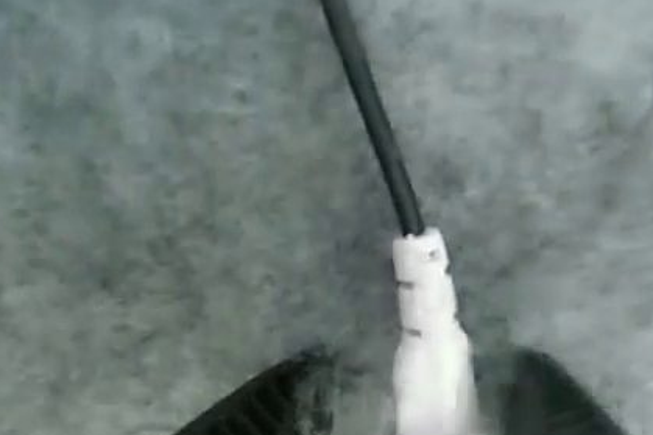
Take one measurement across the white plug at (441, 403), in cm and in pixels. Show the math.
True span: about 1.3 cm
Opposite edges: (396, 403), (474, 403)
Span in pixels = 474 - 396 = 78 px
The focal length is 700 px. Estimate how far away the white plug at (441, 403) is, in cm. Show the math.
Distance = focal length * true span / span in pixels = 700 * 1.3 / 78 = 11.7 cm
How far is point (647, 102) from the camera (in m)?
0.105
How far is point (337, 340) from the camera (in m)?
0.116
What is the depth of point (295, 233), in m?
0.109
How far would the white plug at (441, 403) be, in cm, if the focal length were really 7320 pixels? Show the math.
Distance = focal length * true span / span in pixels = 7320 * 1.3 / 78 = 122.0 cm
